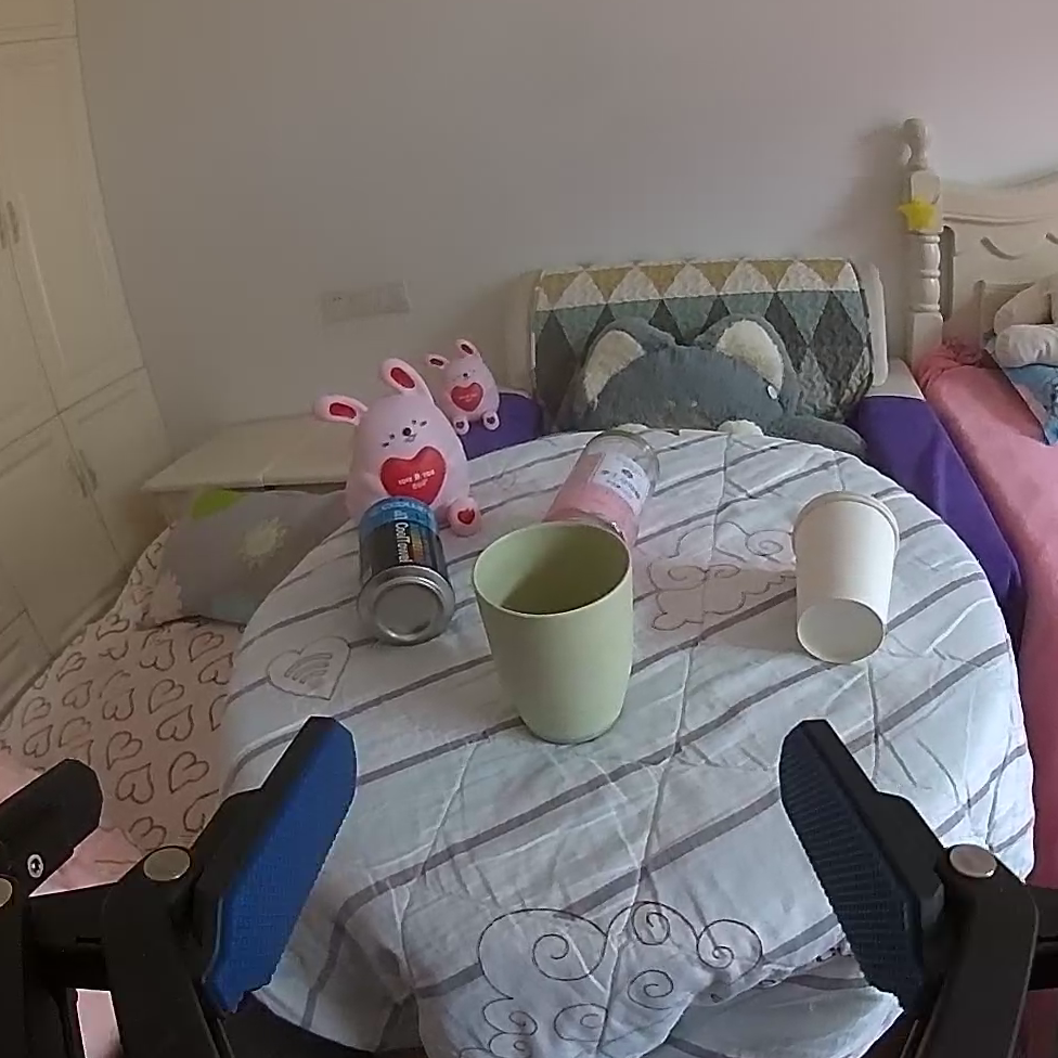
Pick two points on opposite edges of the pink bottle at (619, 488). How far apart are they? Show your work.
Actual span ~ 5.9 cm
Endpoints: (571, 472), (647, 498)
Span in pixels = sqrt((647 - 571)**2 + (498 - 472)**2) = 80 px
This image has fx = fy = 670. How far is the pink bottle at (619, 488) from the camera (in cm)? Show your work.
Distance = focal length * actual span / span in pixels = 670 * 5.9 / 80 = 49.4 cm
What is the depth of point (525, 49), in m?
1.14
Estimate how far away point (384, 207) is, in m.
1.43
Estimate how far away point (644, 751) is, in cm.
33.8
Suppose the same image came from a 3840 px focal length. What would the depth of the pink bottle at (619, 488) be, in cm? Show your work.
Distance = focal length * actual span / span in pixels = 3840 * 5.9 / 80 = 283.2 cm
